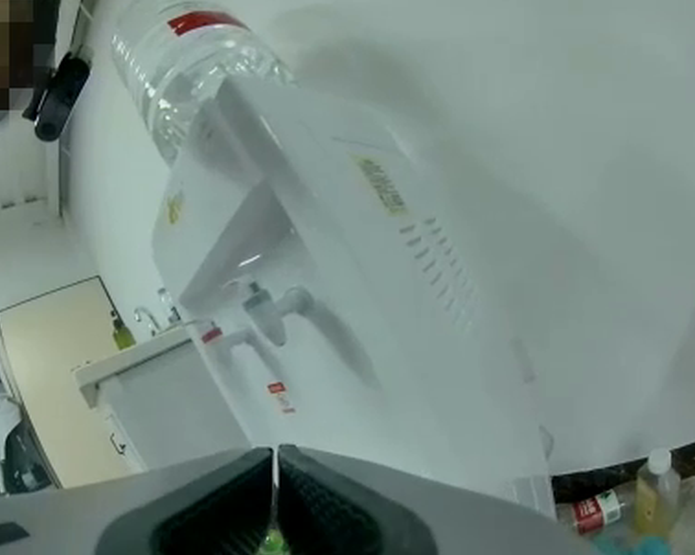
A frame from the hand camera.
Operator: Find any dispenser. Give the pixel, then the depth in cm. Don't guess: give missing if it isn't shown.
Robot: 364,261, 19 centimetres
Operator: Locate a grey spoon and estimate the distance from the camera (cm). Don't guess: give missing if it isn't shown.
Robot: missing
